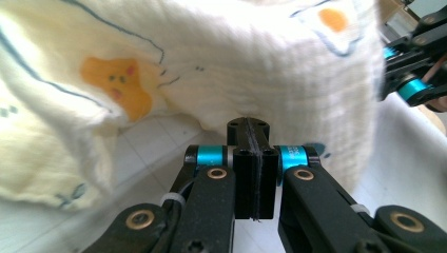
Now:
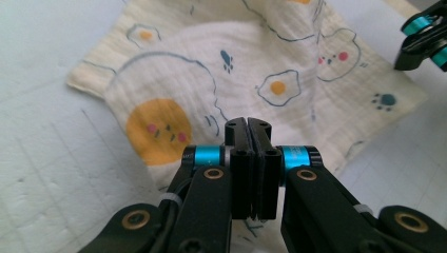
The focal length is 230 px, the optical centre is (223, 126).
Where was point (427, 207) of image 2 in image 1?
out of view
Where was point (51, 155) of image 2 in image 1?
out of view
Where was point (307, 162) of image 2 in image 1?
on the gripper
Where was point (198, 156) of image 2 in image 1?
moved
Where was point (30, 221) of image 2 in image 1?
out of view
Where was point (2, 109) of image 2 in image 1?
out of view
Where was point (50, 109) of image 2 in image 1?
out of view
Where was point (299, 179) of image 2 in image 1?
on the gripper
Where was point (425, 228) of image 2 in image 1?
on the gripper
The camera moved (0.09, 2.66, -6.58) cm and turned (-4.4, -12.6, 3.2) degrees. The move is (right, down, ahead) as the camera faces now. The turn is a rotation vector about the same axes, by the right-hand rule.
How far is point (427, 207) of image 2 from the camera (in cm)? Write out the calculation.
In image 1: out of view, so can't triangulate
Depth: about 19.0 cm
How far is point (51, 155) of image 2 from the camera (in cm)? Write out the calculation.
In image 1: out of view, so can't triangulate
Depth: about 14.1 cm
